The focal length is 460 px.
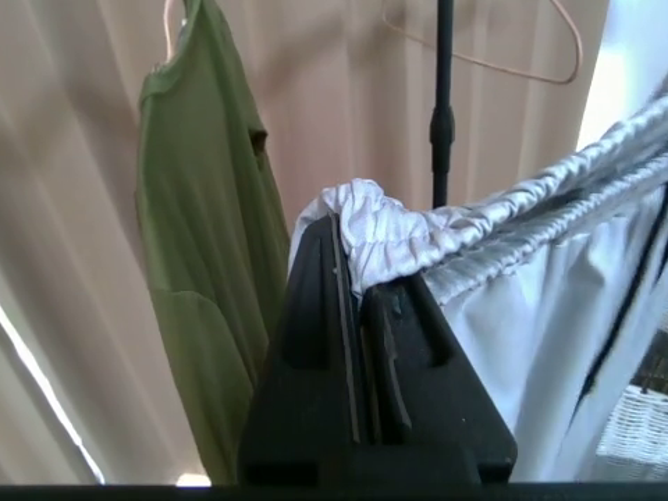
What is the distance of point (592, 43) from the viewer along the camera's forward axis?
3.133ft

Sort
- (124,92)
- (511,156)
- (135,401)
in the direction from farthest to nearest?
(511,156), (135,401), (124,92)

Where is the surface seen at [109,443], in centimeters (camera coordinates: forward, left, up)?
(73.2, 37.1, -31.9)

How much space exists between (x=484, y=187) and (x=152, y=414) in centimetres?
78.1

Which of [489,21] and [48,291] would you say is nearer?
[48,291]

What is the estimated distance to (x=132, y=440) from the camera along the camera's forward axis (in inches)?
29.98

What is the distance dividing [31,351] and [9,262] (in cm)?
13.7

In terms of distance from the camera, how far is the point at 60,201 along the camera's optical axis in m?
0.537

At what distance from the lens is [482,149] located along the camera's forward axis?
0.919 metres

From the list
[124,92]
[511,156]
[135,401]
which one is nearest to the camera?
[124,92]

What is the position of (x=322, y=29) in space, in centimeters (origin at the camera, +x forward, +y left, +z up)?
(63.2, 1.7, 30.8)

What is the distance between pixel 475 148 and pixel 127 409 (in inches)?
31.12

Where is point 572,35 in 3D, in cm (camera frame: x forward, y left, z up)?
(91.5, -47.2, 42.6)

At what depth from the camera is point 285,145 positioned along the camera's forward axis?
0.684m

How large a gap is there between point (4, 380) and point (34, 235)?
0.709ft

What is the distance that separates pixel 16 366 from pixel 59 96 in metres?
0.365

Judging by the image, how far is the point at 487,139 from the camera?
91.4cm

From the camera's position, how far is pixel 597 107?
1063mm

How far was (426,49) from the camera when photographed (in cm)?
74.5

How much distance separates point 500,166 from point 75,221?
802 millimetres

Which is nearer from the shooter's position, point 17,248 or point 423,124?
point 17,248

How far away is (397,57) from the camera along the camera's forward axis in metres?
0.721

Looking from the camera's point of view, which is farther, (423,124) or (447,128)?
(423,124)
